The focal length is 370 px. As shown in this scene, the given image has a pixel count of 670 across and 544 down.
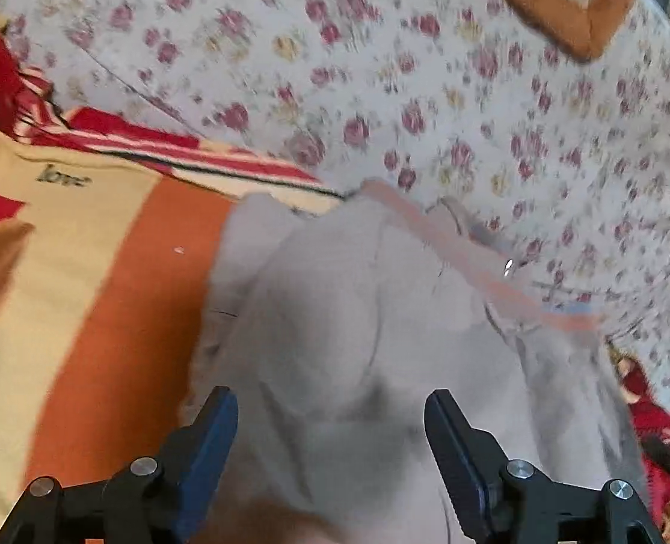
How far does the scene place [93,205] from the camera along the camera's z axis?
22.2 centimetres

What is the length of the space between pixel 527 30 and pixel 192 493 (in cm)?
48.4

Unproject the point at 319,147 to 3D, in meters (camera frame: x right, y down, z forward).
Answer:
(-0.014, -0.116, 0.333)

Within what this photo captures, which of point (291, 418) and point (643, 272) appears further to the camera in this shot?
point (643, 272)

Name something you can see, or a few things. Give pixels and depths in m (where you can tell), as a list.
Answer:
- floral quilt [394, 64]: 0.319 m
- folded grey garment [365, 347]

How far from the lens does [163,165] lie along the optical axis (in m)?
0.279

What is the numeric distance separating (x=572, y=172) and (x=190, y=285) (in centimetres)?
46.1

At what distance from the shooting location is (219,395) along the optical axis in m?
0.099

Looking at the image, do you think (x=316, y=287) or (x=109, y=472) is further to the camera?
(x=316, y=287)

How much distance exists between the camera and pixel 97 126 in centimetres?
26.4

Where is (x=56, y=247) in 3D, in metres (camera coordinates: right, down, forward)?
(-0.171, -0.020, 0.182)

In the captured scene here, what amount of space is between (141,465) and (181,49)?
33.8 cm

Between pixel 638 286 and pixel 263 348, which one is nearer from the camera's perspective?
pixel 263 348

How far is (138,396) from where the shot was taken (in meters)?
0.159

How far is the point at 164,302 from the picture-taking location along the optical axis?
0.203 m

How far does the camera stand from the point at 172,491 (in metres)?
0.063

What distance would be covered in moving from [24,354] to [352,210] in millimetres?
225

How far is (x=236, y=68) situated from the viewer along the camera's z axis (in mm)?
292
